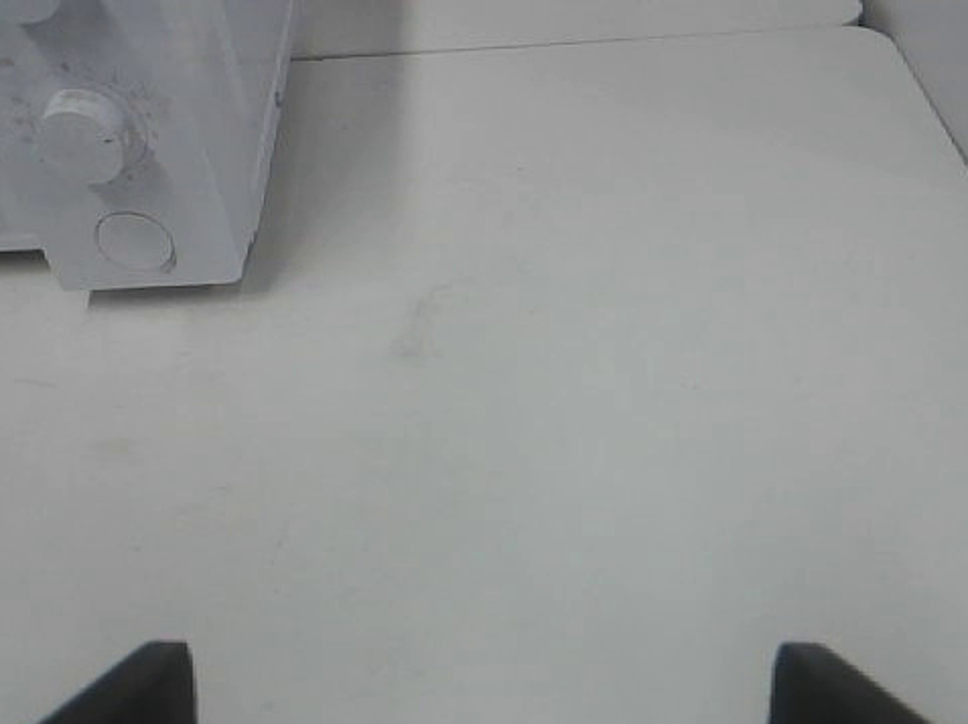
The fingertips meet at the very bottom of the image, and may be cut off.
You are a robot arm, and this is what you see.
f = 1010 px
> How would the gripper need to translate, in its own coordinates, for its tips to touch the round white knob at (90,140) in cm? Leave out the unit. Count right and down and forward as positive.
(-16.1, -4.0, +35.4)
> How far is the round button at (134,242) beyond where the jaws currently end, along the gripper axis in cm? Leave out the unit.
40.1
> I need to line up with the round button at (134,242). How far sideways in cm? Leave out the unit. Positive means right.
-16.3
